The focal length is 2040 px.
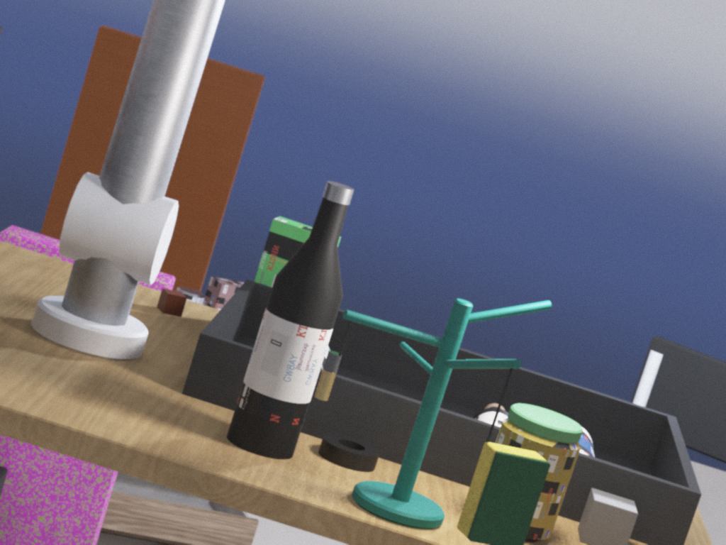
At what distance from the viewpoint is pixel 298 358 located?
218.6cm

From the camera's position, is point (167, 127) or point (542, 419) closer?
point (542, 419)

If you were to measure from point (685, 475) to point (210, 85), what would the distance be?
353.9cm

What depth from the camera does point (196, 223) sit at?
582.2 centimetres

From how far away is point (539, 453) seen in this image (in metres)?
2.167

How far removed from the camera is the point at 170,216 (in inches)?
94.85

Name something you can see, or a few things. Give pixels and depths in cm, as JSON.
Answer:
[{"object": "battery", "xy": [327, 375], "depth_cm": 208.8}, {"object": "sponge", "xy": [503, 495], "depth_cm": 199.0}]

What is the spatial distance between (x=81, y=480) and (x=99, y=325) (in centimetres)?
154.6

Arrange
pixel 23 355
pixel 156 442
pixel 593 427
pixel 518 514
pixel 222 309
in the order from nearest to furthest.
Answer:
pixel 518 514
pixel 156 442
pixel 23 355
pixel 222 309
pixel 593 427

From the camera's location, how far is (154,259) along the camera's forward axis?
2383 mm

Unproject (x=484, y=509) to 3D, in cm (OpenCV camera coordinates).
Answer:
(11.8, 23.0, 198.7)

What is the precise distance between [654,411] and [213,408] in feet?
2.213

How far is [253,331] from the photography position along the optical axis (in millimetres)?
2731

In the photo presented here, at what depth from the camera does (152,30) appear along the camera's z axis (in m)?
2.385

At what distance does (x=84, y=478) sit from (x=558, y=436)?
1.889 meters

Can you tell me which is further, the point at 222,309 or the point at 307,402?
the point at 222,309

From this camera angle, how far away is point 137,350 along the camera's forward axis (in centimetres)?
243.0

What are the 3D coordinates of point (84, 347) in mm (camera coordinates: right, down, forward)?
(-326, 87, 2386)
